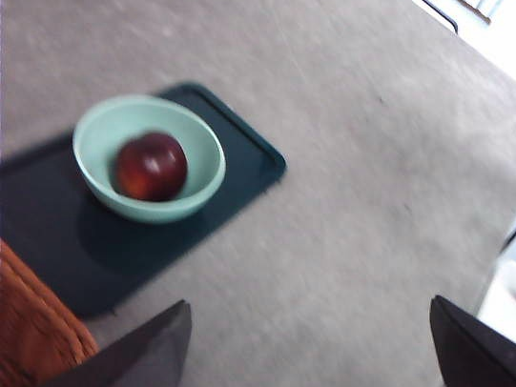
How far does the bowl at (119,119) lie from the point of view of this shot?
roughly 40.3 cm
Looking at the gripper, is the brown wicker basket at (45,341) off to its left or its right?
left
To center the bowl at (119,119) on the gripper's axis, what sideways and vertical motion is required?
left 17.9 cm, then up 0.5 cm
remaining end effector advance to the brown wicker basket at (45,341)?
roughly 12.3 cm
From the camera's perspective on the wrist, up or down to point at the brown wicker basket at (45,341)?
down
